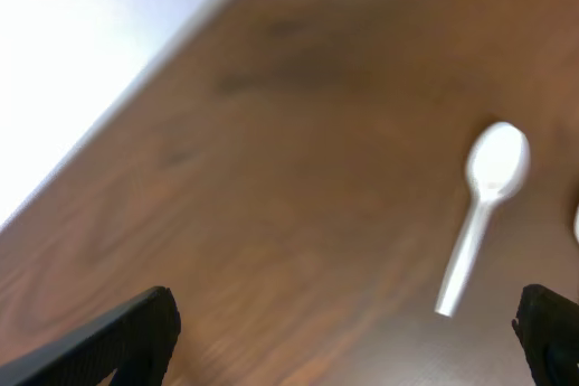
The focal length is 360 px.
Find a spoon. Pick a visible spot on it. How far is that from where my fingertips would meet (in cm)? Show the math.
Where the fingertips would meet: pixel (340, 316), depth ≈ 9.5 cm
Spoon: pixel (496, 166), depth ≈ 31.3 cm
Forward = object depth - fingertip depth = 31.3 - 9.5 = 21.8 cm
Right of the fingertips ≈ 13.5 cm
Down from the fingertips ≈ -4.9 cm
Distance = √(forward² + right² + down²) = √(21.8² + 13.5² + (-4.9)²) = 26.1 cm
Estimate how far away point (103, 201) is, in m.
0.389
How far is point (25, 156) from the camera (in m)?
0.383
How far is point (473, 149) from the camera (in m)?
0.320
